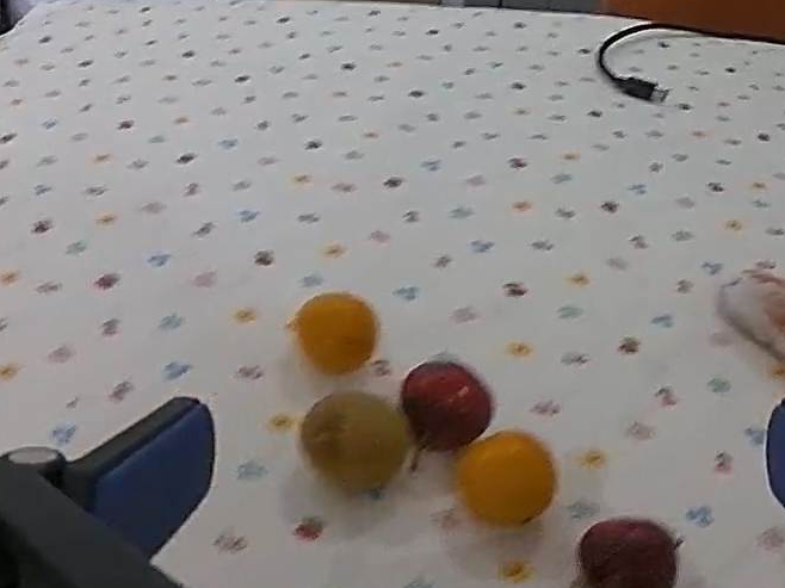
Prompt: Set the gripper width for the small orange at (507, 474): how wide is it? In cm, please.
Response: I'd estimate 2.5 centimetres.

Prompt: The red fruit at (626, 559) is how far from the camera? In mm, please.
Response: I'd estimate 192 millimetres.

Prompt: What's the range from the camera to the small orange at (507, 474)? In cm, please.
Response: Looks like 21.2 centimetres.

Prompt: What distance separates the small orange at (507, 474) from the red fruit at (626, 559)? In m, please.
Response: approx 0.037 metres

